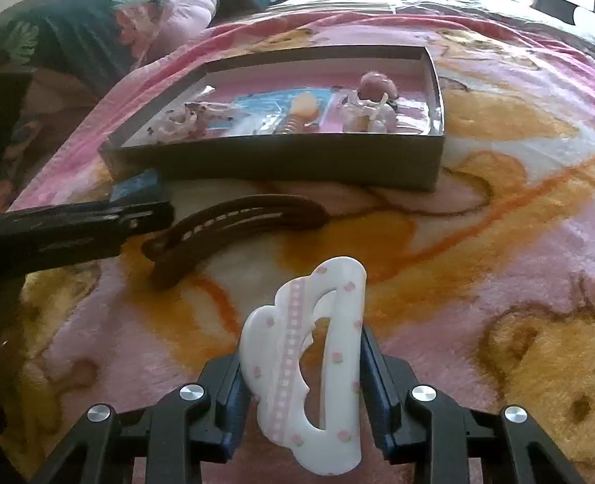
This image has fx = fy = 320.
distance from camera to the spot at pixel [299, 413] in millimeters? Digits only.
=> 84
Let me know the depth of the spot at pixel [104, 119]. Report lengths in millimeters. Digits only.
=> 462
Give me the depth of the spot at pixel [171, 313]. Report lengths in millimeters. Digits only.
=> 155
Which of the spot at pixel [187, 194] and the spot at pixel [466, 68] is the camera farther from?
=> spot at pixel [466, 68]
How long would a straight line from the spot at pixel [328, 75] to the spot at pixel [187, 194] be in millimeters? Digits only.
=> 233
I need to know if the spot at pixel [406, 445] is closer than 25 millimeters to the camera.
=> No
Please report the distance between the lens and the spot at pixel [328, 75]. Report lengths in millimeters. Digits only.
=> 345
